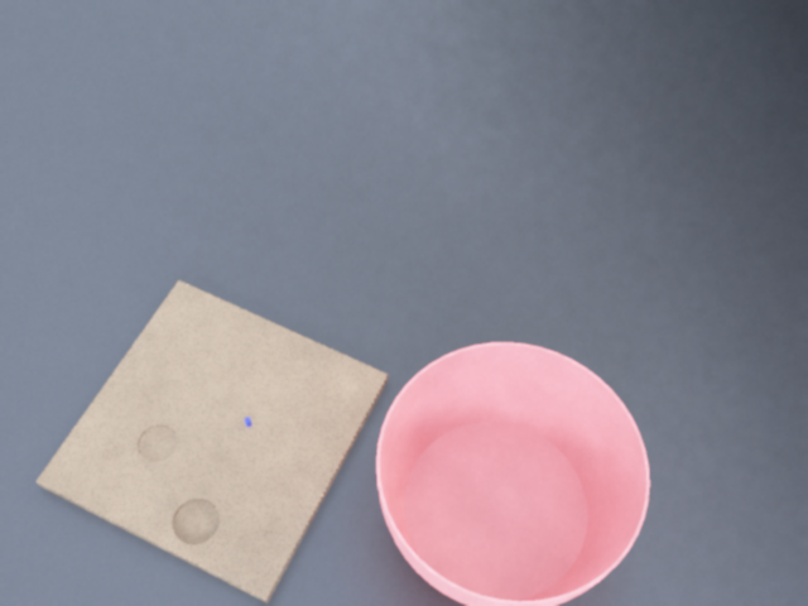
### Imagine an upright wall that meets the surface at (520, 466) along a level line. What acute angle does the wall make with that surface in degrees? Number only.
90

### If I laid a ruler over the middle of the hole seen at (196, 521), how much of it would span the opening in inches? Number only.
1.3

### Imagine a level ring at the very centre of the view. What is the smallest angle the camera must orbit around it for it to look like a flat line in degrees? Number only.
60

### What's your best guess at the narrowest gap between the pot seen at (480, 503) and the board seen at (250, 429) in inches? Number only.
1.7

